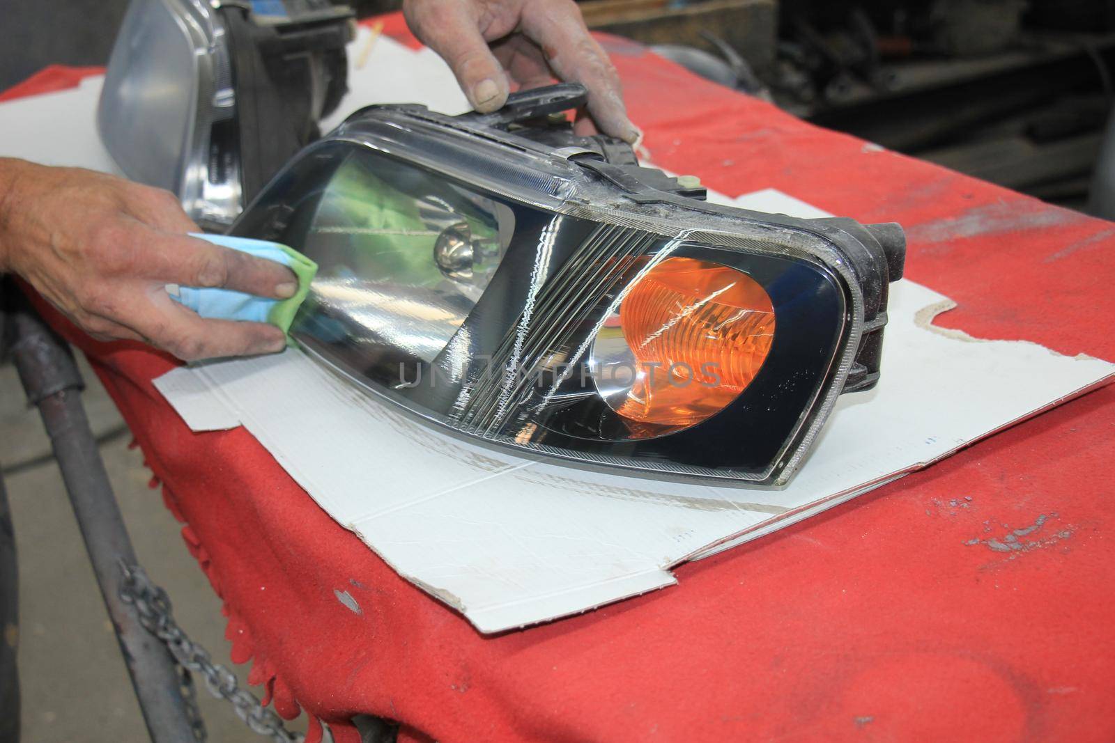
If you measured straight from the orange turn signal lens at pixel column 683, row 342 to the blue and green microfiber cloth at pixel column 250, row 301 with a ruler, what would you get?
=> approx. 342 mm
Tell me the distance between the camera and the blue and green microfiber cloth.
=> approx. 964 mm
What distance is there between the black headlight housing at pixel column 577, row 291 and the surface at column 1019, row 596?
=> approx. 326 mm
